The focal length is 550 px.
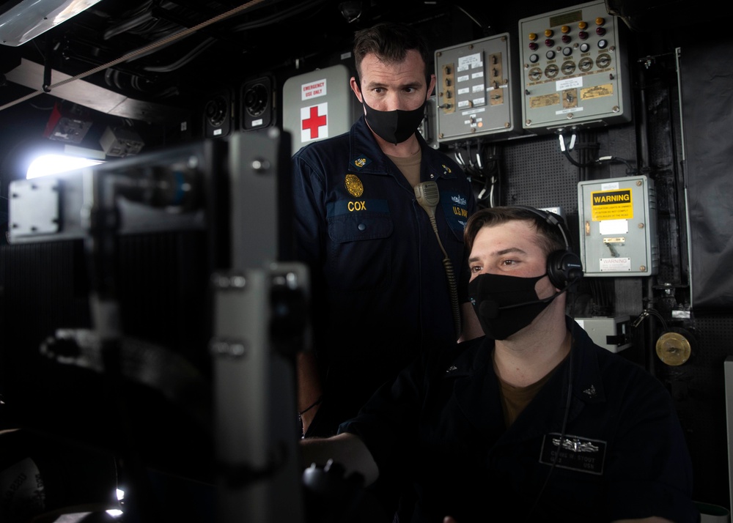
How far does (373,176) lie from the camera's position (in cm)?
175

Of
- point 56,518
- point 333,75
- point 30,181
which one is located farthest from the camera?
point 333,75

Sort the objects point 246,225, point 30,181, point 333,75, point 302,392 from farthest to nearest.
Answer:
point 333,75
point 302,392
point 30,181
point 246,225

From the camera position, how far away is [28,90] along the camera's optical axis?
4066mm

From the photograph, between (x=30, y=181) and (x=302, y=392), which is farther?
(x=302, y=392)

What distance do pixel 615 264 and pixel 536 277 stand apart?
5.17ft

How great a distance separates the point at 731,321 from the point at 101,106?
4395mm

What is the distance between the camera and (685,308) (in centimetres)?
280

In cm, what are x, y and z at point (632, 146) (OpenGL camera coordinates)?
(138, 60, -288)

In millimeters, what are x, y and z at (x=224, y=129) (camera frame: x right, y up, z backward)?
(-1120, 1044, -4371)

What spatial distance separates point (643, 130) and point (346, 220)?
6.46ft

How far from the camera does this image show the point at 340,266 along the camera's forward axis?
66.6 inches

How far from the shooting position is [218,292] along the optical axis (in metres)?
0.50

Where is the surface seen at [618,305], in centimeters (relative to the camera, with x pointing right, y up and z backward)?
(133, -23, -293)

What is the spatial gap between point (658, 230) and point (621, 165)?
39 cm

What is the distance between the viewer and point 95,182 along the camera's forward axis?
0.60 m

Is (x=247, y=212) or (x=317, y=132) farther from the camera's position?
(x=317, y=132)

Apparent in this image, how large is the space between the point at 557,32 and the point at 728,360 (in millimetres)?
1764

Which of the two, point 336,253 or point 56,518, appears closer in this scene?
point 56,518

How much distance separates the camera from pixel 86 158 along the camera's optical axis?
4641 mm

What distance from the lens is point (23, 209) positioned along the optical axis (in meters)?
0.75

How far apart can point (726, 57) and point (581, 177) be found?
0.83 metres

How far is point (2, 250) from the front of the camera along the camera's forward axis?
0.81m
